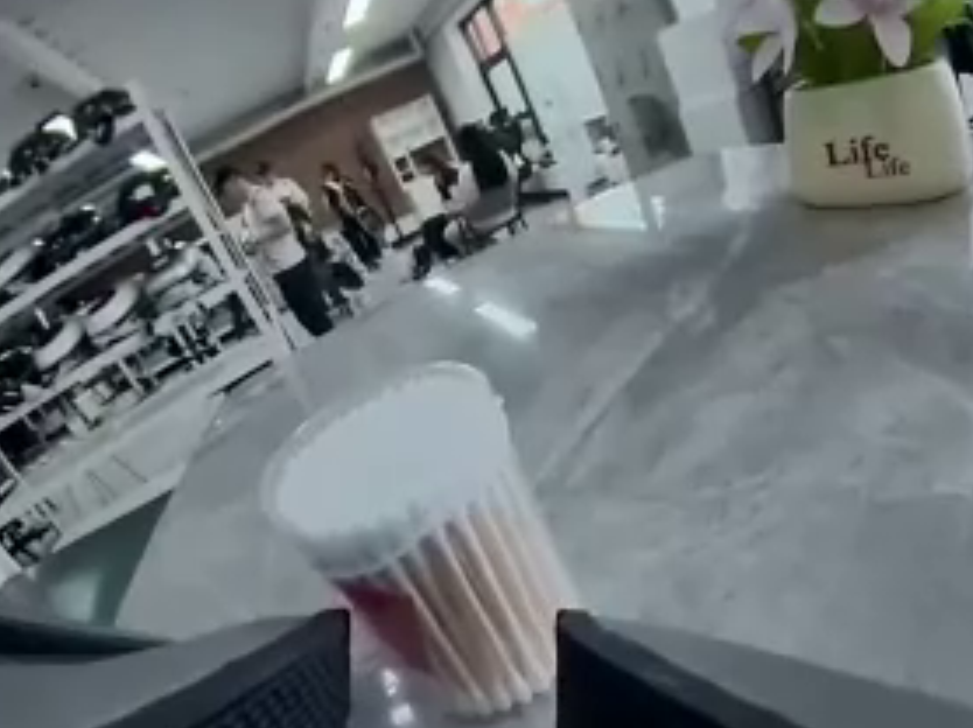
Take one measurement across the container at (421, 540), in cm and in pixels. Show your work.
Real size ≈ 4.5 cm
Opposite edges: (359, 615), (522, 472)
Size in pixels = sqrt((522 - 359)^2 + (615 - 472)^2) = 217 px
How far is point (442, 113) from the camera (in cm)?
521.9
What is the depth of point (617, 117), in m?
3.532
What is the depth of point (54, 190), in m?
2.070
